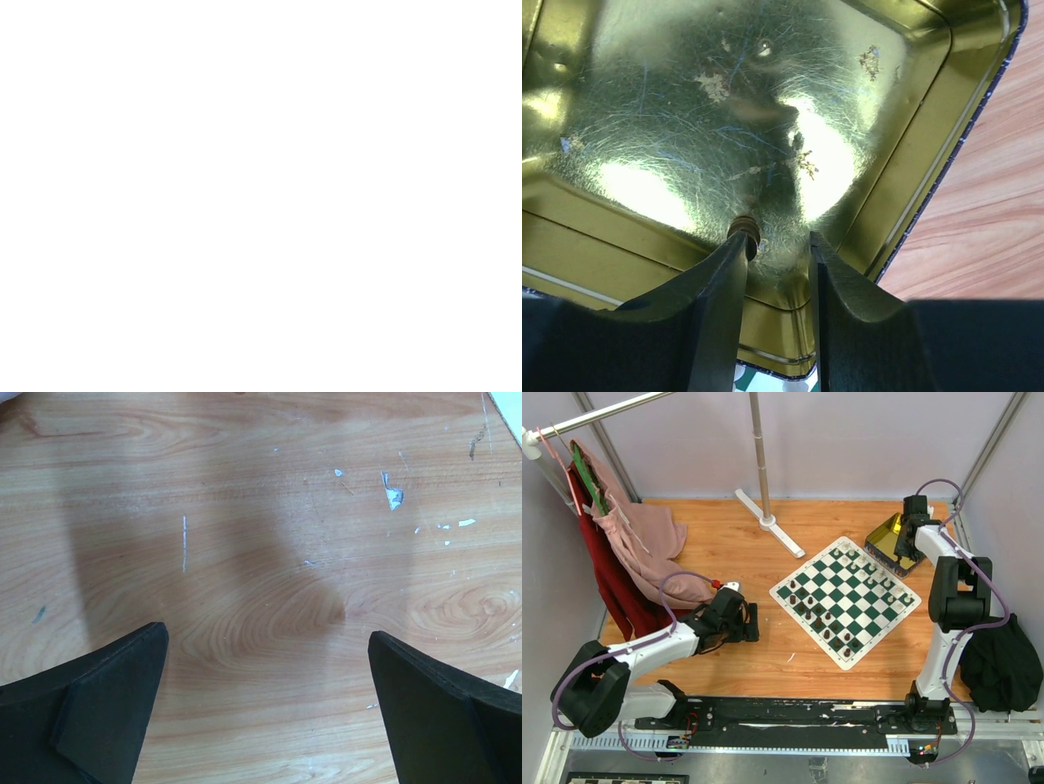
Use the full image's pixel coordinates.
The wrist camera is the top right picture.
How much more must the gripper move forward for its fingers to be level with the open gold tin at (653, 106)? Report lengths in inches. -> 2.2
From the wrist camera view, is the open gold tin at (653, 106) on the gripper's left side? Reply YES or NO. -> YES.
